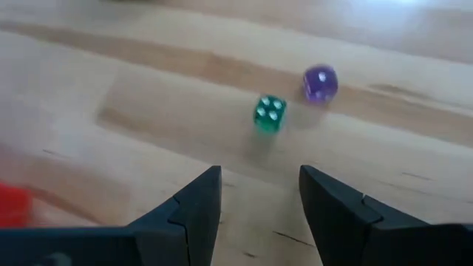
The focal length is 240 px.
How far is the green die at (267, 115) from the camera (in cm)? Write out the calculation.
True size ≈ 2.0 cm
Endpoints: (263, 133), (273, 96)
Apparent size = √((273 - 263)² + (133 - 96)²) = 38 px
Distance from the camera = focal length · true size / apparent size = 240 · 2.0 / 38 = 12.6 cm
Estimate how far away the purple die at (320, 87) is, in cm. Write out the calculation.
True size ≈ 2.1 cm
Endpoints: (320, 64), (320, 104)
Apparent size = 104 - 64 = 40 px
Distance from the camera = focal length · true size / apparent size = 240 · 2.1 / 40 = 12.6 cm
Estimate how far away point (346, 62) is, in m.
0.130
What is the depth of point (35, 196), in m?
0.131
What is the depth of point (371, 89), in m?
0.124
